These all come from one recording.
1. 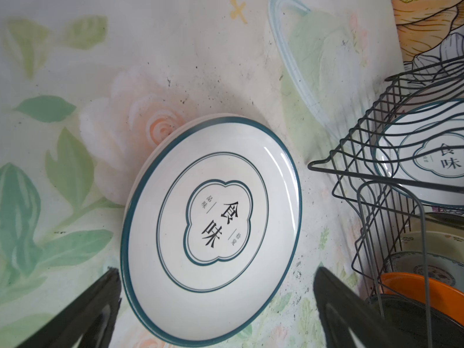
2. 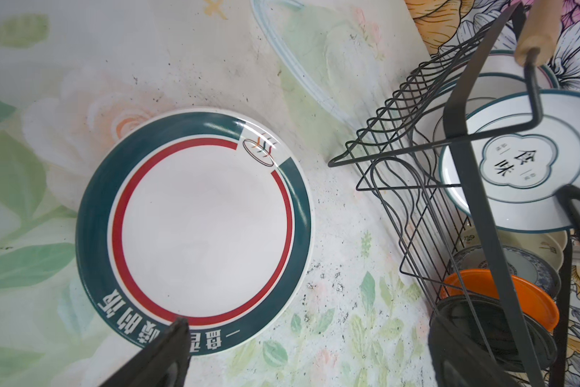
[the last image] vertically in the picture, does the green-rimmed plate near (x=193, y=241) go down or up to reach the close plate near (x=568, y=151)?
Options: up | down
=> up
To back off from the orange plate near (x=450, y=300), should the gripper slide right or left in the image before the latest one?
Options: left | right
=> left
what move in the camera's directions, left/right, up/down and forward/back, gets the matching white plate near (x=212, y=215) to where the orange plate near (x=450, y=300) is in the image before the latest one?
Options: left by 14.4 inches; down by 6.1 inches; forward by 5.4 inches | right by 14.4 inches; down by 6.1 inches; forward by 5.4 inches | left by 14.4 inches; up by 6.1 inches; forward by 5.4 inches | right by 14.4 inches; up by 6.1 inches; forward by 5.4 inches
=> right by 14.4 inches; down by 6.1 inches; forward by 5.4 inches
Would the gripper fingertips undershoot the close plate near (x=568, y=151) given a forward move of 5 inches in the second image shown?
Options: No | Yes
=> Yes
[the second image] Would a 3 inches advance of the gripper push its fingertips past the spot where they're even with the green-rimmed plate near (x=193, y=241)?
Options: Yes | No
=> No
